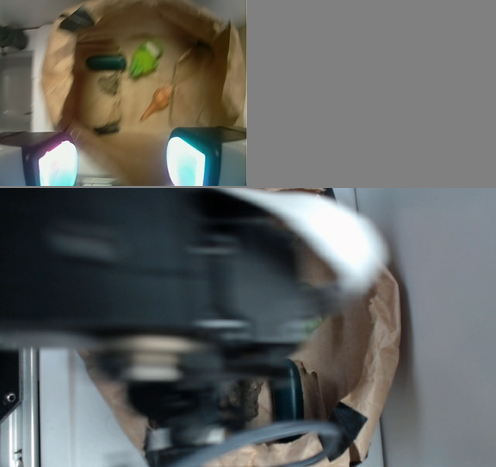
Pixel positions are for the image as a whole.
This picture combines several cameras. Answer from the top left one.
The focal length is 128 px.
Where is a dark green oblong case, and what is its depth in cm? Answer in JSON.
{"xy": [106, 62], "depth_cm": 22.2}
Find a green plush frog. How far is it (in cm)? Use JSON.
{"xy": [144, 57], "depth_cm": 21.4}
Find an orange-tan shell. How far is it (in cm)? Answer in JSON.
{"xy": [159, 102], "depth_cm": 22.2}
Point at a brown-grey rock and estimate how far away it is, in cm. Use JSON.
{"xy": [109, 83], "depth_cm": 21.5}
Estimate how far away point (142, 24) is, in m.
0.223
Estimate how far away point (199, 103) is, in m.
0.237
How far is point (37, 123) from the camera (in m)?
0.244
